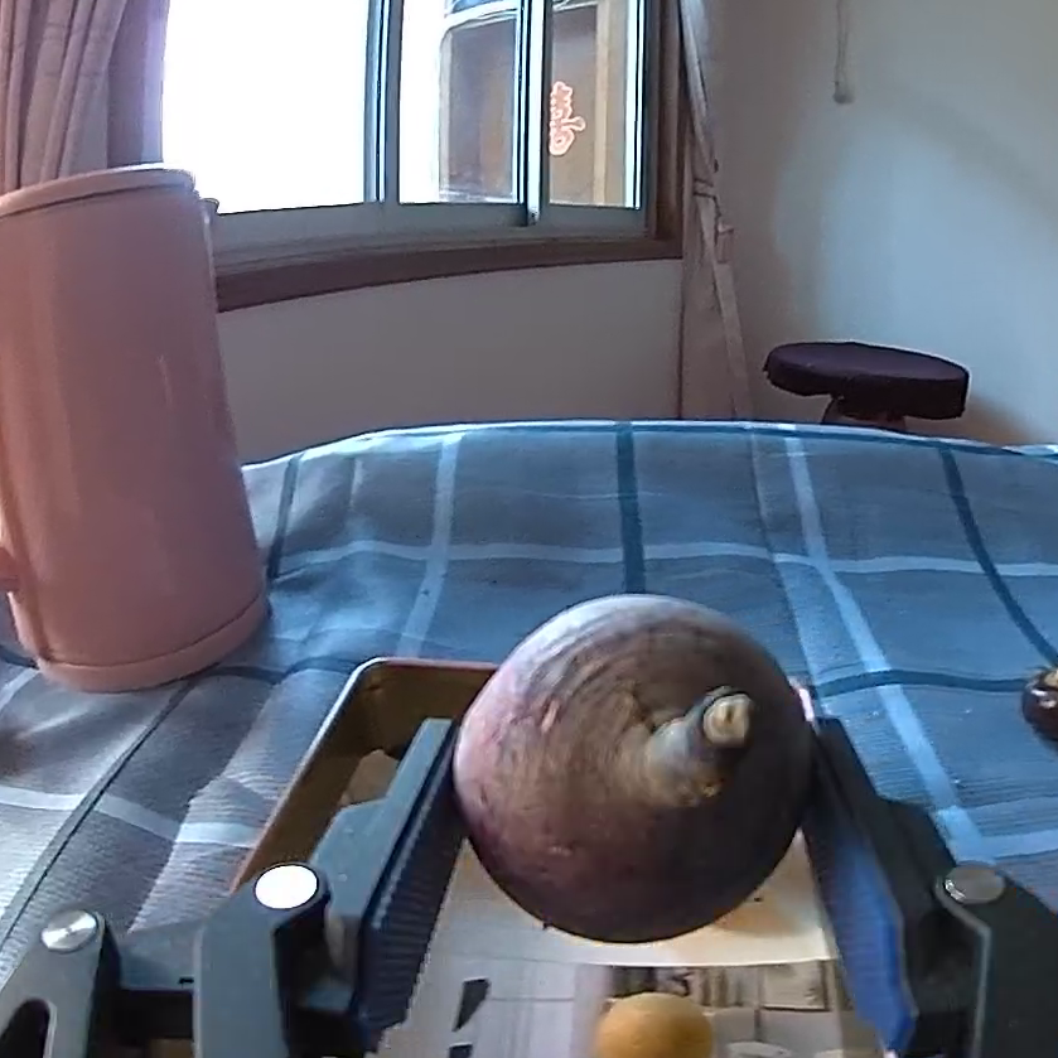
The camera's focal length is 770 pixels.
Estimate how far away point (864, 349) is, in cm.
231.4
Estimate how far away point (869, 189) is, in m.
2.298
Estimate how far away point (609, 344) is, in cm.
210.8
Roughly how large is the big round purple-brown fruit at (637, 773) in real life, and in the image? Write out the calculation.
True span: about 4.5 cm
Opposite edges: (514, 650), (754, 890)
Span in pixels = sqrt((754 - 514)^2 + (890 - 650)^2) = 339 px
